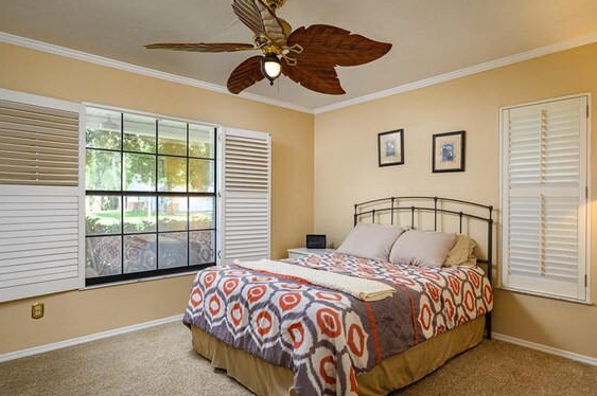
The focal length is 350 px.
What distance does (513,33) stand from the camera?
2.71 meters

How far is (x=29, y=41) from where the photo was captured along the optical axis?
296 cm

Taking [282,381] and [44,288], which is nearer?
[282,381]

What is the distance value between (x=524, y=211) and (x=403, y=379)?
186 centimetres

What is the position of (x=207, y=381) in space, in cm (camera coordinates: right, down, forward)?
(-63, 128, 247)

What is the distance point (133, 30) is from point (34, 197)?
5.10 ft

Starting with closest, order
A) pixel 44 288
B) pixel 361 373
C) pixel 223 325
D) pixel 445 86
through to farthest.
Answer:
pixel 361 373, pixel 223 325, pixel 44 288, pixel 445 86

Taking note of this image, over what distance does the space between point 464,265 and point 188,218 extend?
9.34ft

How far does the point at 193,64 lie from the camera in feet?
11.2

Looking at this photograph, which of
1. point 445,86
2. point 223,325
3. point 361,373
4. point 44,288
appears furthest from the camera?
point 445,86

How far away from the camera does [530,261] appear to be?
3.03m

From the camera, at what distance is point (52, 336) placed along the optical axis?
9.96 ft

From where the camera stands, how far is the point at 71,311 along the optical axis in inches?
123

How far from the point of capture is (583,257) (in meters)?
2.75

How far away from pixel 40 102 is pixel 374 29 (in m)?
2.73

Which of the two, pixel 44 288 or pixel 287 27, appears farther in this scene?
pixel 44 288

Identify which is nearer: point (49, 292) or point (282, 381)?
point (282, 381)

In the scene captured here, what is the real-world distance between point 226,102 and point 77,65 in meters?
1.47

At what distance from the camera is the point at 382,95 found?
4191 millimetres

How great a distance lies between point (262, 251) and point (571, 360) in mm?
3105

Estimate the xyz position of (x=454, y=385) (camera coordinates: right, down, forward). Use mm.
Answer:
(1067, 1286, 2379)

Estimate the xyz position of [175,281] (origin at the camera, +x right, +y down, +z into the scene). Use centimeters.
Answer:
(-130, 88, 378)

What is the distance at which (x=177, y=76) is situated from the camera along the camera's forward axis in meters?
3.77
